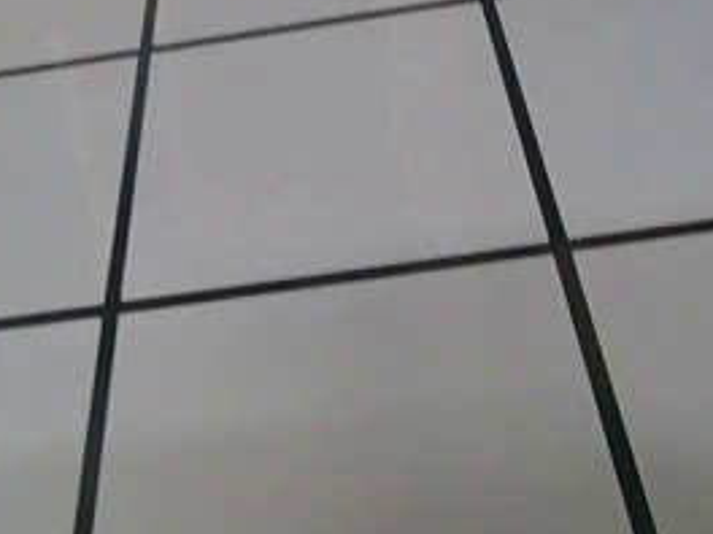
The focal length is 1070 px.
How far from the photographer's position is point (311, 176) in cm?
26.1

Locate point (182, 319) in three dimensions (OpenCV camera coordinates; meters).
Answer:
(-0.038, 0.011, 0.234)

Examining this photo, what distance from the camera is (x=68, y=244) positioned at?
10.05 inches

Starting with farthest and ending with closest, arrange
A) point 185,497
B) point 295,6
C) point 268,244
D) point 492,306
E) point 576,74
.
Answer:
point 295,6 → point 576,74 → point 268,244 → point 492,306 → point 185,497

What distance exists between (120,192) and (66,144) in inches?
1.12

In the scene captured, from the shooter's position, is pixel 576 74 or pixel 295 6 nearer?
pixel 576 74

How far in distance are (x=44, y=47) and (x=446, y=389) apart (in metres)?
0.178

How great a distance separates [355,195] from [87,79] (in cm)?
9.8

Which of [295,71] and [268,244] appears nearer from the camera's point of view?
[268,244]

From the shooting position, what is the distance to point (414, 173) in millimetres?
257

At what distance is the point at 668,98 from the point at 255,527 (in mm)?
146

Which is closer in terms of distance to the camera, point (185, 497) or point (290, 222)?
point (185, 497)

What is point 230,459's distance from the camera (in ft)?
0.682

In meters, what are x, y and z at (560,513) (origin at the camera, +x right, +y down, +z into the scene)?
(0.035, 0.043, 0.191)

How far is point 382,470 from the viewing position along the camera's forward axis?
0.202m

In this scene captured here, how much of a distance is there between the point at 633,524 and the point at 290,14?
18.3 centimetres

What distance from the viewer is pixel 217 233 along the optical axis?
0.251 meters

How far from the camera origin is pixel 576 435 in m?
0.202

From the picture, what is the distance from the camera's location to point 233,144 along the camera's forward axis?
273 mm

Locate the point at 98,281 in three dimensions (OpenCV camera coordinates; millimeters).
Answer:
(-60, 3, 245)

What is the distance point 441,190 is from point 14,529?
0.118 meters

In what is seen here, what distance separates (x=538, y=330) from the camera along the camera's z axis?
8.63 inches

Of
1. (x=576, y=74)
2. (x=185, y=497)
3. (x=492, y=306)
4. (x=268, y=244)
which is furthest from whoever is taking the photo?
(x=576, y=74)
